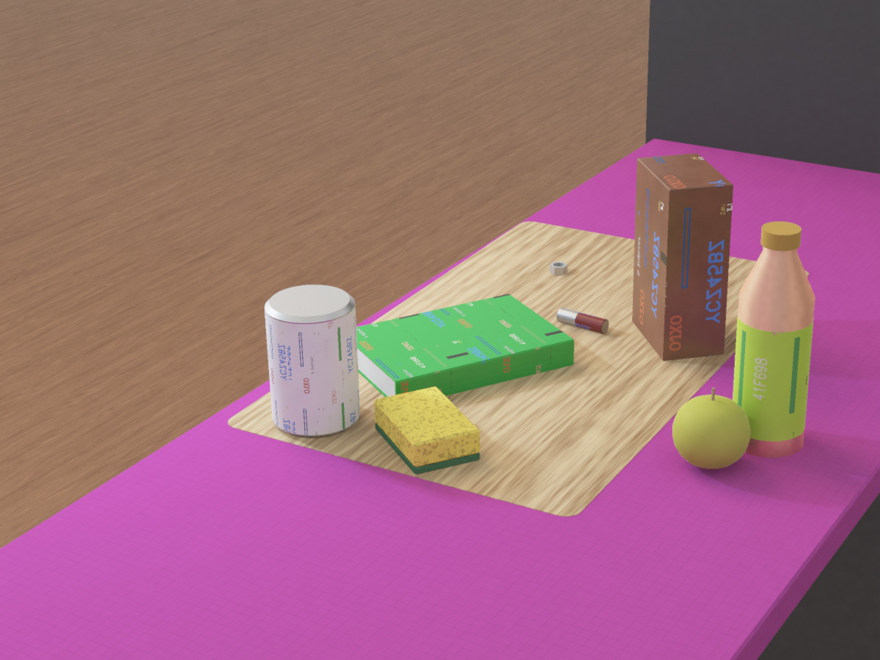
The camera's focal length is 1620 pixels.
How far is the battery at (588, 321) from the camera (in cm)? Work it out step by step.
Real size: about 5.2 cm
Opposite edges: (557, 313), (608, 327)
Size in pixels = sqrt((608 - 557)^2 + (327 - 313)^2) = 53 px
Depth = focal length * real size / size in pixels = 1620 * 5.2 / 53 = 158.9 cm
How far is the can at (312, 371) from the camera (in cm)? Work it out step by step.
Real size: about 12.6 cm
Opposite edges: (308, 284), (316, 437)
Size in pixels = sqrt((316 - 308)^2 + (437 - 284)^2) = 153 px
Depth = focal length * real size / size in pixels = 1620 * 12.6 / 153 = 133.4 cm
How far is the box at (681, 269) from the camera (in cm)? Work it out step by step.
Real size: about 18.5 cm
Opposite edges: (679, 358), (685, 154)
Size in pixels = sqrt((685 - 679)^2 + (358 - 154)^2) = 204 px
Depth = focal length * real size / size in pixels = 1620 * 18.5 / 204 = 146.9 cm
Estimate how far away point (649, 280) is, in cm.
147.8
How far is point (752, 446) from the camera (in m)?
1.299
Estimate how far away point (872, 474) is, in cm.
127.1
